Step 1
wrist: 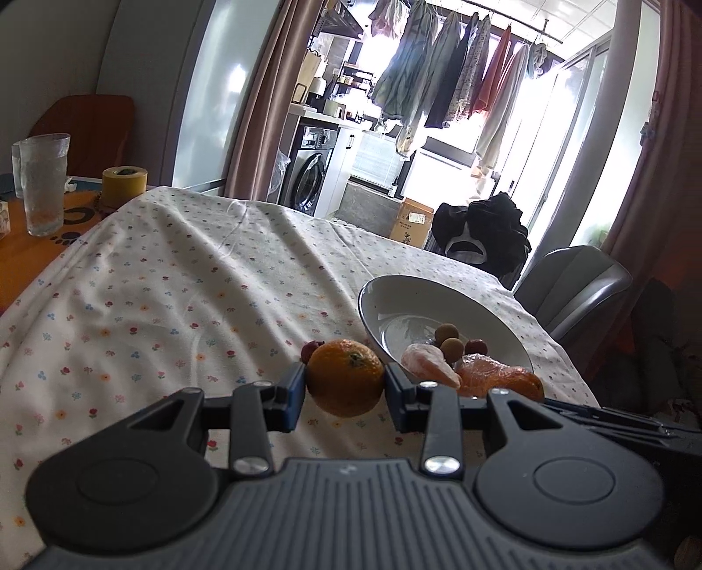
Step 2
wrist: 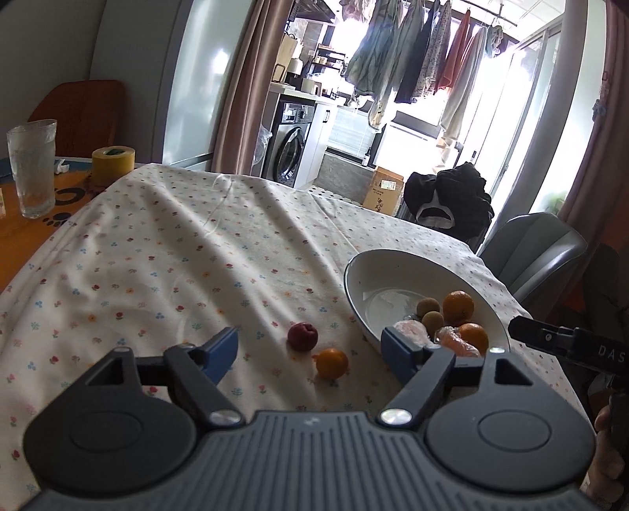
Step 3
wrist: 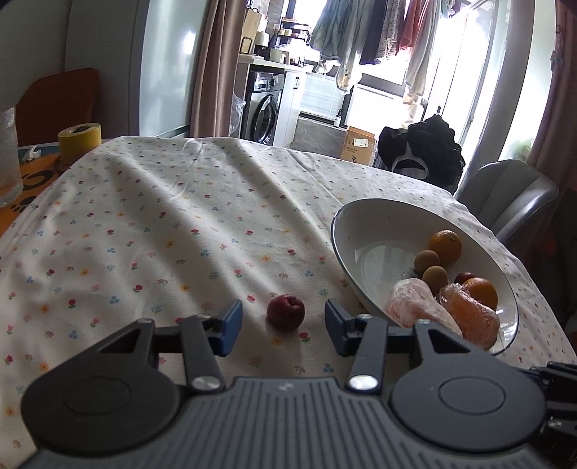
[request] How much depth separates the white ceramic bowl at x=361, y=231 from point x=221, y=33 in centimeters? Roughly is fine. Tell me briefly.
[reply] 60 centimetres behind.
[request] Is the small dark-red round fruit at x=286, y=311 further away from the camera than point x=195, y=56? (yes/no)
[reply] no
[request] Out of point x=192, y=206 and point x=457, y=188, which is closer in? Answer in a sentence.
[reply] Point x=192, y=206 is closest.
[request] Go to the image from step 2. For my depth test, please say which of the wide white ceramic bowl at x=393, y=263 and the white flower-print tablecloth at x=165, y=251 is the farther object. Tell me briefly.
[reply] Looks like the wide white ceramic bowl.
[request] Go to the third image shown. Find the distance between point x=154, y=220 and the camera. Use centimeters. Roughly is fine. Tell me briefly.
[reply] Roughly 23 centimetres from the viewpoint.
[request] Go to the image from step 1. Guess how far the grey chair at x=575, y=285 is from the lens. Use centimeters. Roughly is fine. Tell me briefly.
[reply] Roughly 94 centimetres from the viewpoint.
